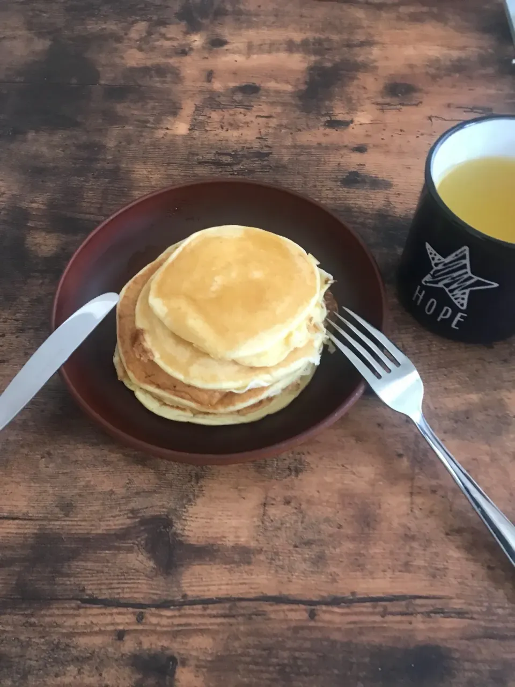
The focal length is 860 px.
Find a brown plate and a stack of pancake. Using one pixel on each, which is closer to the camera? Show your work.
Brown plate: at (176, 226), depth ≈ 57.9 cm
Stack of pancake: at (223, 326), depth ≈ 48.4 cm
Depths: 48.4 < 57.9
Answer: stack of pancake
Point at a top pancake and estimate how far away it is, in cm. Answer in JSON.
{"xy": [236, 291], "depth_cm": 49.7}
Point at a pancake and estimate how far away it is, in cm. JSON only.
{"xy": [167, 382], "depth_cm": 50.3}
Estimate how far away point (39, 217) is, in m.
0.610
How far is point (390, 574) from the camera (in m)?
0.469
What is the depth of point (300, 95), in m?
0.685
